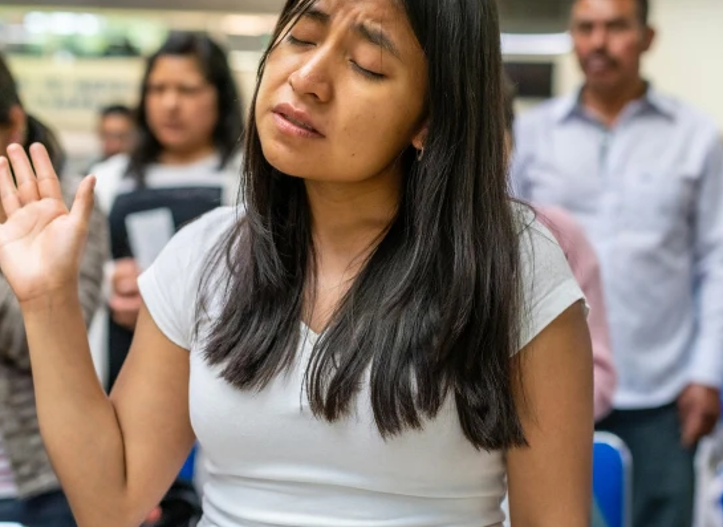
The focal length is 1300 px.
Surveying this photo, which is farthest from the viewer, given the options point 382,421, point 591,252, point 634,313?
point 634,313

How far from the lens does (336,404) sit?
1549 mm

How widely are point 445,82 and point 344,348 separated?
1.14 ft

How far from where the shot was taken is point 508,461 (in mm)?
1632

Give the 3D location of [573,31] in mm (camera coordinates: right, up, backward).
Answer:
(624, 683, -3831)

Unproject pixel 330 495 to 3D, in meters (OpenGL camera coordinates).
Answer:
(-0.04, -0.28, -1.58)

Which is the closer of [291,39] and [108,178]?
[291,39]

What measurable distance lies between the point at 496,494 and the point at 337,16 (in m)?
0.63

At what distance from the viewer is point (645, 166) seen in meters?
3.73

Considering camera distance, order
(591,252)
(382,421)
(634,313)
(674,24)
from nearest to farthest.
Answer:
(382,421)
(591,252)
(634,313)
(674,24)

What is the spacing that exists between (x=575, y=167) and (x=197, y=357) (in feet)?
7.56

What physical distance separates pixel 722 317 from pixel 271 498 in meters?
2.39

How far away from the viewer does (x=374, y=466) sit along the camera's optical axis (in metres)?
1.56

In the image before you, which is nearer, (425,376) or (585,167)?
(425,376)

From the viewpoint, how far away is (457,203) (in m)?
1.63

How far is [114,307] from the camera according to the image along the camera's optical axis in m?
3.16

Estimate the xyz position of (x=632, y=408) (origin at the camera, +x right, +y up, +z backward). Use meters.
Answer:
(0.76, -0.41, -3.66)

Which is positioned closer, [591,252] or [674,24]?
[591,252]

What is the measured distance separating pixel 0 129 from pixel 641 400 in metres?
1.94

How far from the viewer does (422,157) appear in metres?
1.63

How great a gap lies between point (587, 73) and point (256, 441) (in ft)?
8.02

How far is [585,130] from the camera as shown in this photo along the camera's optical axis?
3806 millimetres

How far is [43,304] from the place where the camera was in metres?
1.60
